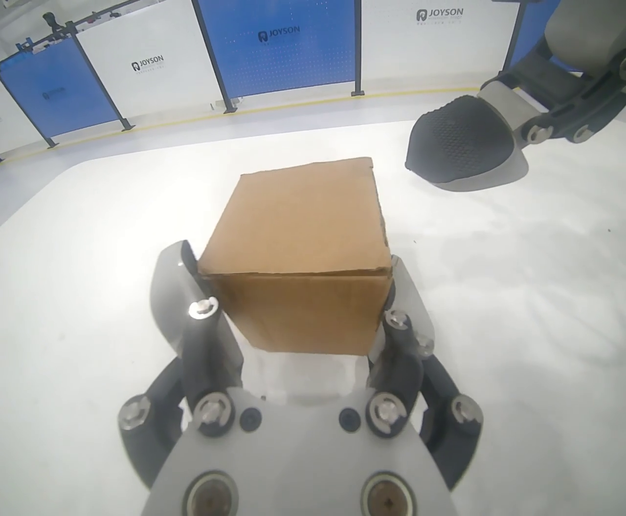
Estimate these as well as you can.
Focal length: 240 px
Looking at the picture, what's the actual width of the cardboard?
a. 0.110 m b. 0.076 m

b. 0.076 m

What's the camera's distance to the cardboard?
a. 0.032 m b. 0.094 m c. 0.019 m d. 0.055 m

b. 0.094 m

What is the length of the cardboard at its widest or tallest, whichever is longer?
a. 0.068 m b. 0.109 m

b. 0.109 m

